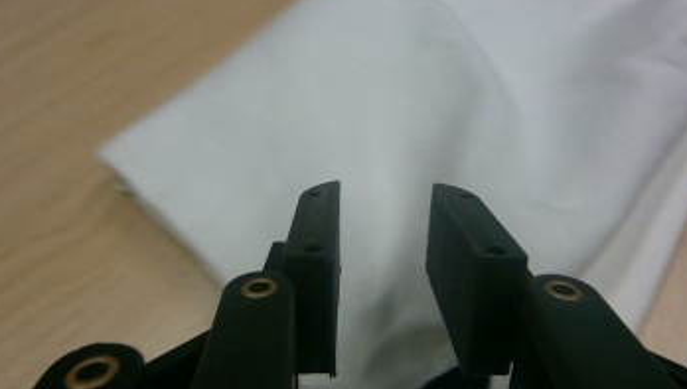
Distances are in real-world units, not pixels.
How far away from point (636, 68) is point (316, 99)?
13.9cm

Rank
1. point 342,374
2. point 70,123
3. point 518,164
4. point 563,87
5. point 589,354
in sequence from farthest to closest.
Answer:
1. point 70,123
2. point 563,87
3. point 518,164
4. point 342,374
5. point 589,354

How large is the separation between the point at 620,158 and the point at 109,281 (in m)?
0.188

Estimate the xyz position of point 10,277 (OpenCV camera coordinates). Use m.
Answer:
(-0.120, 0.030, 0.153)

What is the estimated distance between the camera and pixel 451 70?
0.183 meters

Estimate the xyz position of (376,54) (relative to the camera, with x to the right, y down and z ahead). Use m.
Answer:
(0.015, -0.064, 0.195)

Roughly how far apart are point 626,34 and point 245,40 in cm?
18.6

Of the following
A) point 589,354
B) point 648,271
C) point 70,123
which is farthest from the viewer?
point 70,123

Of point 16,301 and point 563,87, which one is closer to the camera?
point 16,301

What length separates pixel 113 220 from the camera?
164 millimetres

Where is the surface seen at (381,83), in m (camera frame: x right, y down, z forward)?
(0.017, -0.048, 0.184)

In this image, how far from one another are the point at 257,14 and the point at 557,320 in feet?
0.749

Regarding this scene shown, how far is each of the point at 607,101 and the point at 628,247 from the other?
0.224ft

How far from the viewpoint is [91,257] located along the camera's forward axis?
15.5cm

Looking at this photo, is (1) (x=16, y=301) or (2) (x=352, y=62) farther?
(2) (x=352, y=62)

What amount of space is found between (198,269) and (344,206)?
55mm

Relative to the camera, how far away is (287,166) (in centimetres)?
16.6

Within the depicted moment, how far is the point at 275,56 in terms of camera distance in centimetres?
20.3

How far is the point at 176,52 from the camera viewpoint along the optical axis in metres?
0.226

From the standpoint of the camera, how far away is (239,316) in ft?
0.204

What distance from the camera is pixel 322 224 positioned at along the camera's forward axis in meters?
0.083

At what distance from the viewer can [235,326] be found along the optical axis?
6.0 centimetres

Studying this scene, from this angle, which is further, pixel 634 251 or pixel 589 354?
pixel 634 251
